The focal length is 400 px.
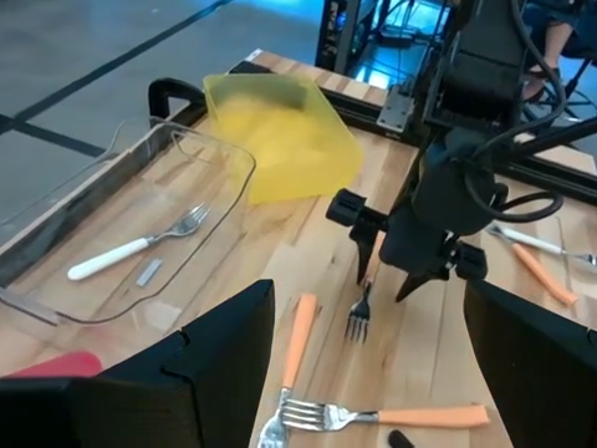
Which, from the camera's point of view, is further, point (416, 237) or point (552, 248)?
point (552, 248)

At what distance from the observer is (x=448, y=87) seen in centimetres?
33.2

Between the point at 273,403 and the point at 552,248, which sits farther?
the point at 552,248

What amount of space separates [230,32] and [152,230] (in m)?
2.888

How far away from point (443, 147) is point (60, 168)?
1.847 meters

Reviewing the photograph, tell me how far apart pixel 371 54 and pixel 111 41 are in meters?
1.703

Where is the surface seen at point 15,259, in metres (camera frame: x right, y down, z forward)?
(-0.298, 0.038, 0.449)

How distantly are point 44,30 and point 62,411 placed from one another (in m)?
3.244

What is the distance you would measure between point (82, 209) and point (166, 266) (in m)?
0.136

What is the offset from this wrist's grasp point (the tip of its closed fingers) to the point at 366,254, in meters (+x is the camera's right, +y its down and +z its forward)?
(0.058, 0.015, 0.347)

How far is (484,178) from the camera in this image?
0.963 feet

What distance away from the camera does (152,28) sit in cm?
287.3

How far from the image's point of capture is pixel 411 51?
2878mm

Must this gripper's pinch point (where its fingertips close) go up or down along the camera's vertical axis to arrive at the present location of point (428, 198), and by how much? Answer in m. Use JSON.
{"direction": "up", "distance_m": 0.041}

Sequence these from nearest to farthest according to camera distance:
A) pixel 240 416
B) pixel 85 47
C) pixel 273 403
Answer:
pixel 240 416, pixel 273 403, pixel 85 47

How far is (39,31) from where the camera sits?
8.527ft

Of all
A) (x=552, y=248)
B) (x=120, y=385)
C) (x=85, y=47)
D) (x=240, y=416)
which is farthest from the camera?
(x=85, y=47)

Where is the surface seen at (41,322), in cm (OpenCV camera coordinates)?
(-25.0, 9.7, 41.2)

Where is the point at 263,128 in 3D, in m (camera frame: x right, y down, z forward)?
(-0.059, -0.162, 0.696)

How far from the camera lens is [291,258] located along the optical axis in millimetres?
507

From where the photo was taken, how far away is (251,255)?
1.646ft

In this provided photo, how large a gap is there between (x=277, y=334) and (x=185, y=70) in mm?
2431

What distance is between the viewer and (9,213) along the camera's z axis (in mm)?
1574

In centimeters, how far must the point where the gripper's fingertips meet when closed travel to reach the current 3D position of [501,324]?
3.5

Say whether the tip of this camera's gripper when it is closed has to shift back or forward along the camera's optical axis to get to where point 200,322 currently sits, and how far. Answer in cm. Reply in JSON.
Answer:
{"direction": "back", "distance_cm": 2.8}

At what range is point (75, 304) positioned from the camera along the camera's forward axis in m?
0.429

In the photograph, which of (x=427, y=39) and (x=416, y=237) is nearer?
(x=416, y=237)
